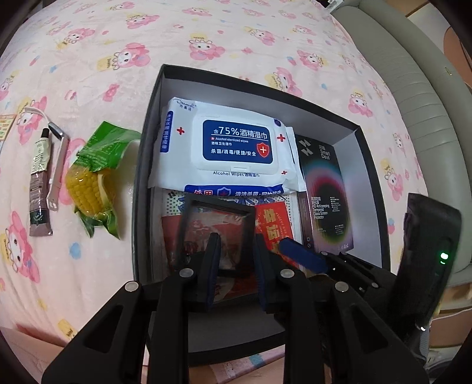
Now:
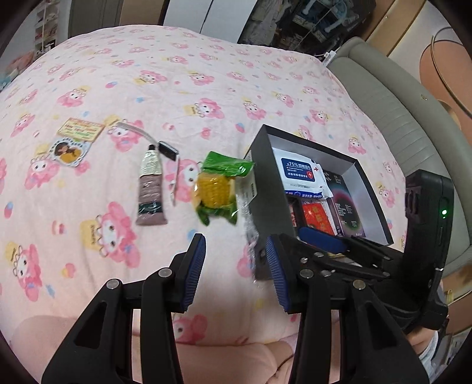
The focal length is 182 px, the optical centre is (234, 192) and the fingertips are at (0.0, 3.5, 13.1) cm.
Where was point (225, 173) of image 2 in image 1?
[90, 165]
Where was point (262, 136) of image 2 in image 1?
[159, 85]
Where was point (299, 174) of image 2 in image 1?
[237, 150]
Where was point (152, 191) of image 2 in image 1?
[35, 195]
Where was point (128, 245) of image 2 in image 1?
[28, 259]
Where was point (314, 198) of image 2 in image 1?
[264, 195]
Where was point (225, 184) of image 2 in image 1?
[91, 183]
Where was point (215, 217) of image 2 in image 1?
[98, 226]
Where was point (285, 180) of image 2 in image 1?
[200, 165]
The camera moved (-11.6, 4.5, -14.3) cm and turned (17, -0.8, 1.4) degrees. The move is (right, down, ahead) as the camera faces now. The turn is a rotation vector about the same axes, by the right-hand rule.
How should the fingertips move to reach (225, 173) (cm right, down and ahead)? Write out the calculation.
In image 1: (90, 165)
Lens distortion: too large to triangulate
Depth by eye ≈ 27.4 cm
Right of the camera = (x − centre x) × depth ÷ focal length = (225 − 234) × 27.4 ÷ 182 = -1.4 cm
Down from the camera = (y − centre y) × depth ÷ focal length = (173 − 192) × 27.4 ÷ 182 = -2.9 cm
From the fingertips = (right, down, depth) − fingertips = (-1.4, -2.9, 27.4) − (0.0, 3.5, 13.1) = (-1.4, -6.4, 14.3) cm
Between the fingers? no
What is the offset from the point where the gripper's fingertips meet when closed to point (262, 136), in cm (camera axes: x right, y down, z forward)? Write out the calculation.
In image 1: (159, 85)
Lens distortion: too large to triangulate
Depth by eye ≈ 29.6 cm
Right of the camera ≈ 4.7 cm
Down from the camera ≈ -9.5 cm
From the fingertips = (right, down, depth) − fingertips = (4.7, -9.5, 29.6) − (0.0, 3.5, 13.1) = (4.7, -13.0, 16.5) cm
Between the fingers? no
